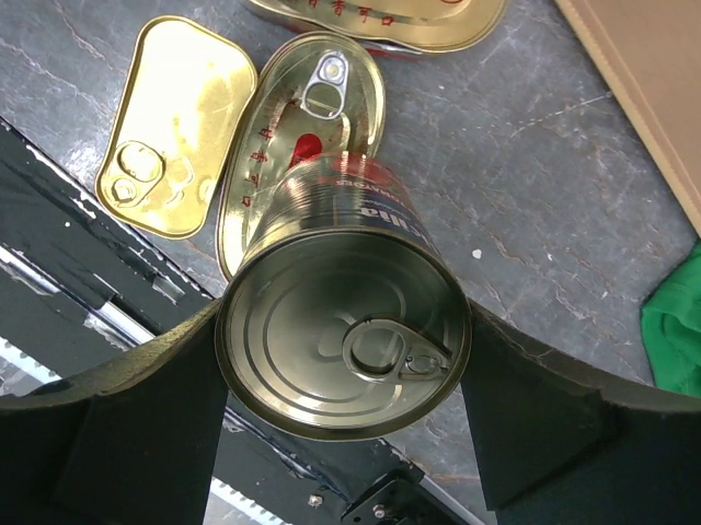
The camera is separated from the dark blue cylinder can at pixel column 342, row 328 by 12 centimeters.
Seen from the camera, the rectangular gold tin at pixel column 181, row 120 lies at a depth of 20 centimeters.
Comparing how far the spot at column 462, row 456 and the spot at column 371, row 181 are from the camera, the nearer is the spot at column 371, row 181.
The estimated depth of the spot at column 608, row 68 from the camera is 24 centimeters.
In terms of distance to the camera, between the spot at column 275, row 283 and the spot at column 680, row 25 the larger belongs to the spot at column 680, row 25.
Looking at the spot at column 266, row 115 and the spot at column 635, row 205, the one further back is the spot at column 635, row 205.
